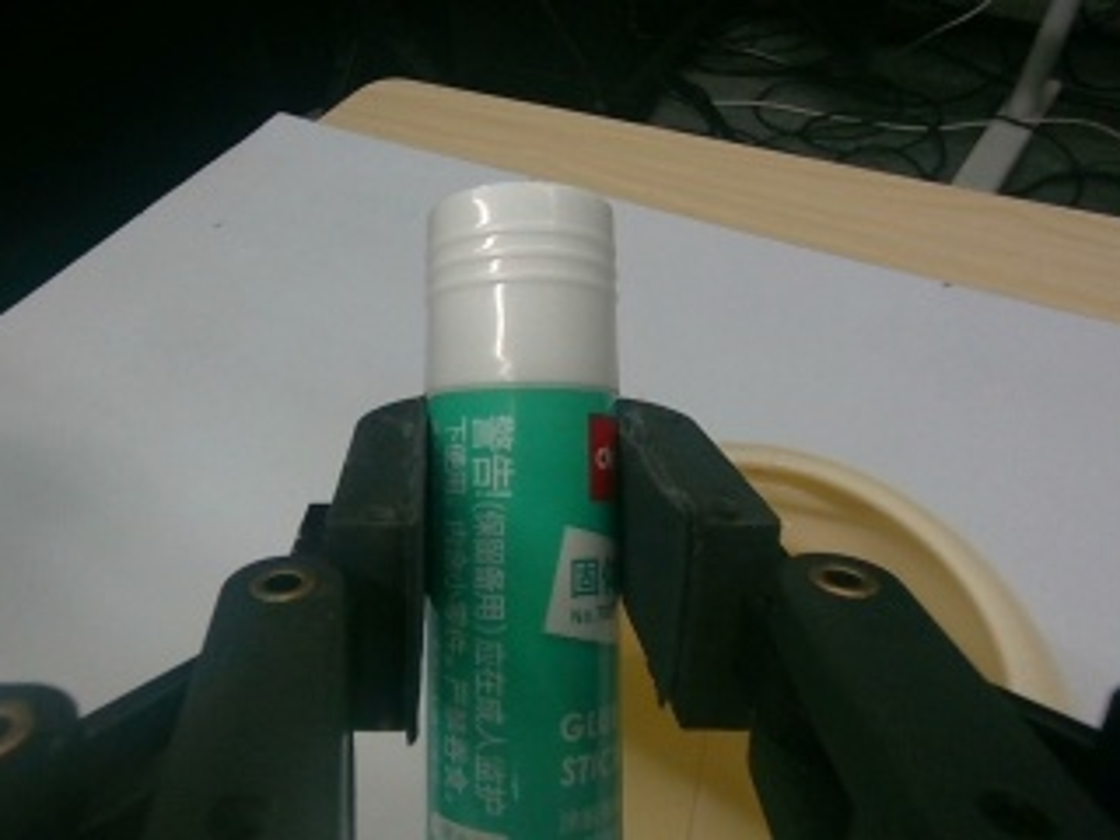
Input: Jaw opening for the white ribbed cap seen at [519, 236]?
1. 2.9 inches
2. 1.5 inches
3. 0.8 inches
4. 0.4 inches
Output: 3
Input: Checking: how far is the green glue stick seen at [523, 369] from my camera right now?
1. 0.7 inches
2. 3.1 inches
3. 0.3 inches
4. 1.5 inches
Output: 2
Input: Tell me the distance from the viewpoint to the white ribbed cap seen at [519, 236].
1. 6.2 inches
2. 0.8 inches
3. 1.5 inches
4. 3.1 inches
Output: 4
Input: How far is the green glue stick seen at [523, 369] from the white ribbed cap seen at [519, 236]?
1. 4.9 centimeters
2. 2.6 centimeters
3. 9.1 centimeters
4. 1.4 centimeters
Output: 4
